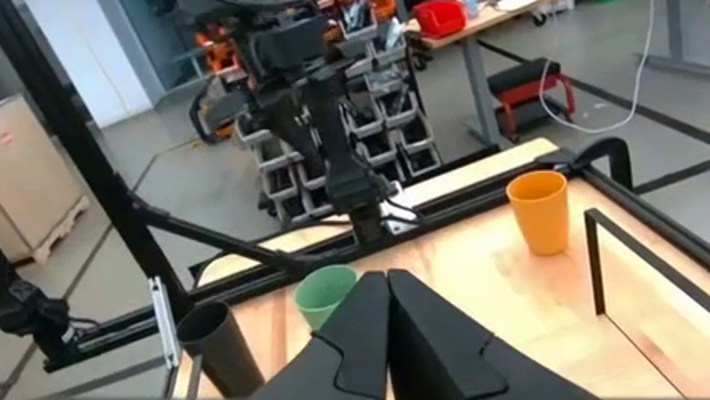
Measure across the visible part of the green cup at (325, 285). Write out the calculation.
Actual size ≈ 7.8 cm
Endpoints: (304, 313), (342, 266)
Size in the image = √((342 − 304)² + (313 − 266)²) = 60 px
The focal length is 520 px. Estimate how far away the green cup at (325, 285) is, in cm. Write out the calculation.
Depth = focal length × actual size ÷ size in the image = 520 × 7.8 ÷ 60 = 67.6 cm
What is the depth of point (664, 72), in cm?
294.5
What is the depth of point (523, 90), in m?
2.757
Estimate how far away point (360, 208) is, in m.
0.877
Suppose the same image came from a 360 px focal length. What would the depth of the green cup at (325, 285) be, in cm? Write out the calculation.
Depth = focal length × actual size ÷ size in the image = 360 × 7.8 ÷ 60 = 46.8 cm
